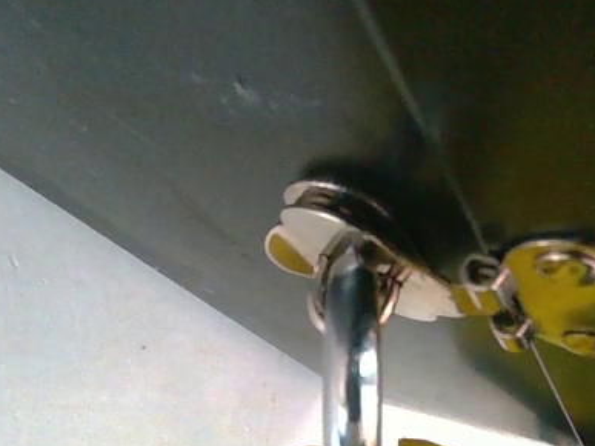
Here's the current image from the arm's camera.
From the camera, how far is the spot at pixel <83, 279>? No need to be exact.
roughly 0.11 m
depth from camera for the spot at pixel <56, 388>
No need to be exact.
roughly 0.11 m
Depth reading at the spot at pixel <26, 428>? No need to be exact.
roughly 0.11 m
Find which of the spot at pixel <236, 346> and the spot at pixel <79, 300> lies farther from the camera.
the spot at pixel <236, 346>
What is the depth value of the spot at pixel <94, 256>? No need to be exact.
roughly 0.12 m
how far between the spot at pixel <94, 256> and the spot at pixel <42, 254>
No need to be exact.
roughly 0.01 m
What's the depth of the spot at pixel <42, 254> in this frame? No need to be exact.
roughly 0.11 m
